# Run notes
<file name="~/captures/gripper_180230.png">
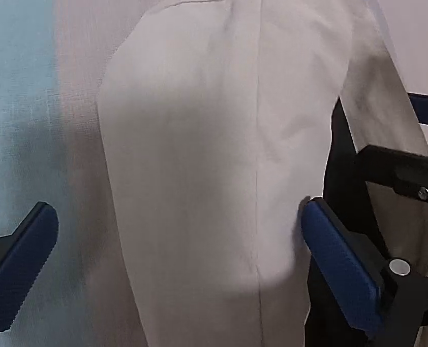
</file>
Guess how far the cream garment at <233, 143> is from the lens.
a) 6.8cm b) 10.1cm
b

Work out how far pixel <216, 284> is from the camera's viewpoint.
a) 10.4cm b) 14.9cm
a

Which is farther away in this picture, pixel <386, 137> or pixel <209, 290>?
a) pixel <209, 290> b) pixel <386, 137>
b

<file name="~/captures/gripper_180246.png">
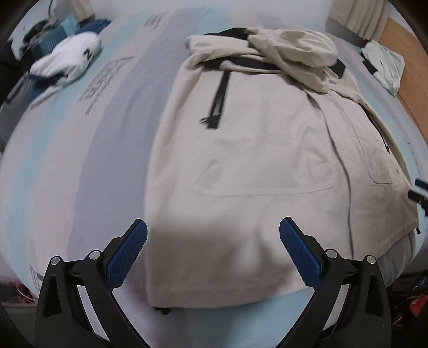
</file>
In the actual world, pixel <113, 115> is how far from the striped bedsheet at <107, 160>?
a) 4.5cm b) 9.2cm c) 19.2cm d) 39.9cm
b

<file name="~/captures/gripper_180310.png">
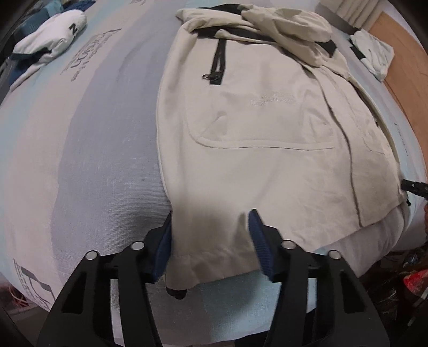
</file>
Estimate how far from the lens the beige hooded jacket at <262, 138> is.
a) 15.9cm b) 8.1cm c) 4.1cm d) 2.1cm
a

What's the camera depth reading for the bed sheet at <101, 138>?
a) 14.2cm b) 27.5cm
a

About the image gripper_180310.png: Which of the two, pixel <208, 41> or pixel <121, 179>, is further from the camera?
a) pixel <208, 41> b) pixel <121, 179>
a

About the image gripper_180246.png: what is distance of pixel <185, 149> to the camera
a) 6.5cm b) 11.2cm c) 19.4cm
c

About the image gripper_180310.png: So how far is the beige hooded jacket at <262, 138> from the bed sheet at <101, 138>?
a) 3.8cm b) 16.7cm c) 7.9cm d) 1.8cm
b

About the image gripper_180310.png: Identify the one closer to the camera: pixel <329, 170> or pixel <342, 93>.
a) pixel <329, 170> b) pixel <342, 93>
a

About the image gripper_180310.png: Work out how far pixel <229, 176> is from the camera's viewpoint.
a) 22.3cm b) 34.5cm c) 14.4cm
c

